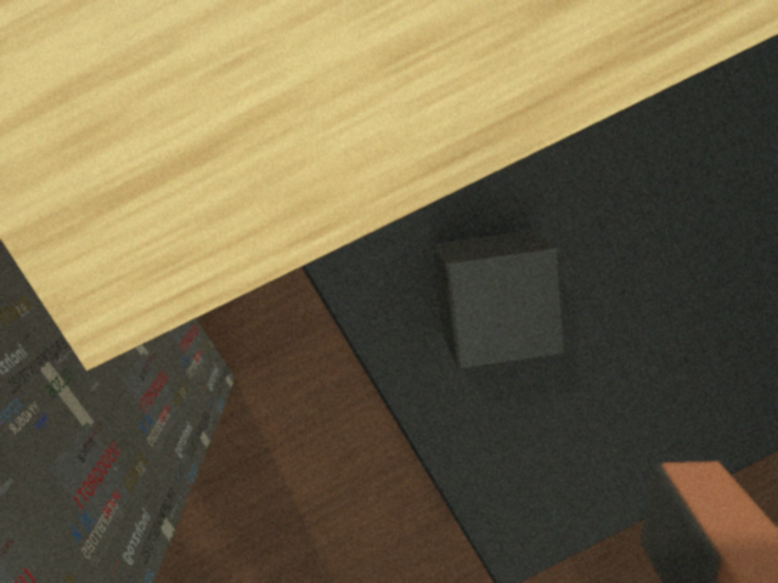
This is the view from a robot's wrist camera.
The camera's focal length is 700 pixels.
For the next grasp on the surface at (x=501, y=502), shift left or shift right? right
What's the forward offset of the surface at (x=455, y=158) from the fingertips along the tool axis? 0.193 meters
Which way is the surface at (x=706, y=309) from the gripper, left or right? right
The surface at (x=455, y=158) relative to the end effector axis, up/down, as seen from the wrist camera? up: 0.010 meters
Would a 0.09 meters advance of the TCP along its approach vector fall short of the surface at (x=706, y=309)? yep
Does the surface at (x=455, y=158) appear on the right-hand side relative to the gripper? yep
